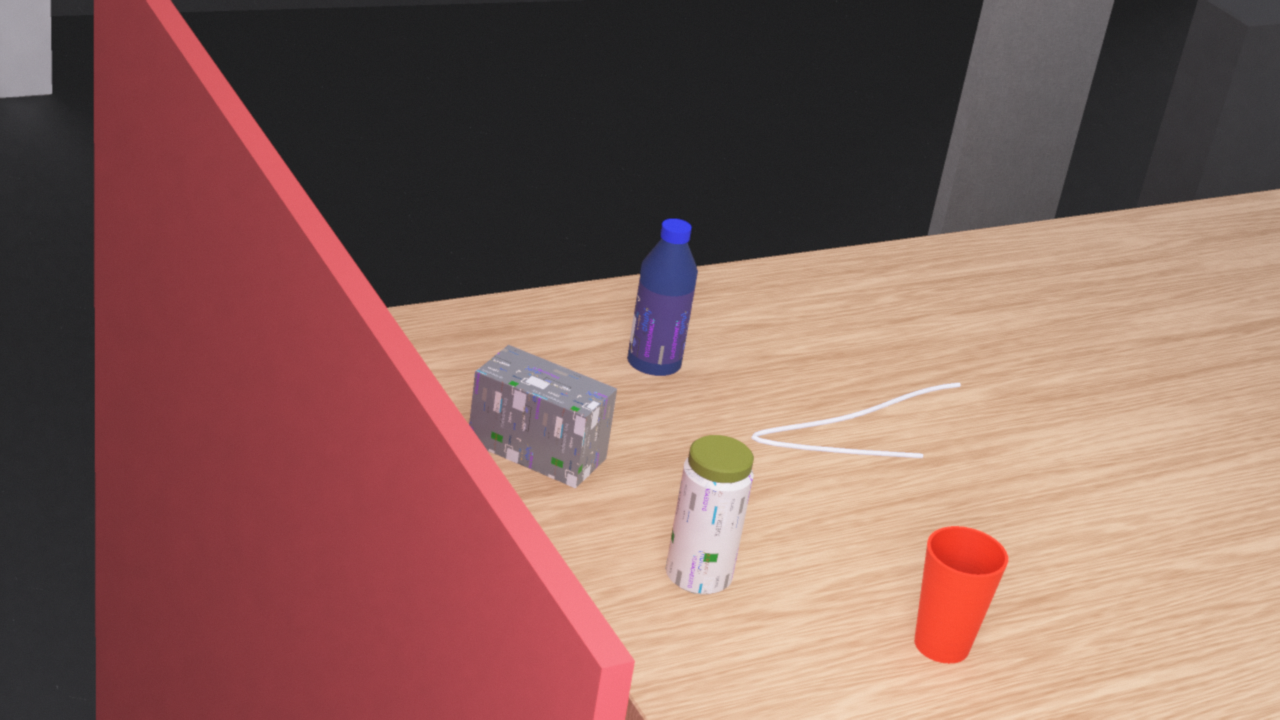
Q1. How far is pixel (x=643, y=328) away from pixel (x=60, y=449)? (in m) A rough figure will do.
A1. 1.5

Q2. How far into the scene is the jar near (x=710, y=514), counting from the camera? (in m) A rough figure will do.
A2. 1.8

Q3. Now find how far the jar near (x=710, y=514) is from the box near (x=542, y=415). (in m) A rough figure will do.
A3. 0.2

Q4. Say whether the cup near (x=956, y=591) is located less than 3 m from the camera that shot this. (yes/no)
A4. yes

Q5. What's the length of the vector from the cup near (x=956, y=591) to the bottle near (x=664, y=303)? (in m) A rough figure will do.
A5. 0.5

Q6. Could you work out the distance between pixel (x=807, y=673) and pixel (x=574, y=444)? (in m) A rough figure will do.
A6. 0.3

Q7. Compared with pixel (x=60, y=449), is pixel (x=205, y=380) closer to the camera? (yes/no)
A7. yes

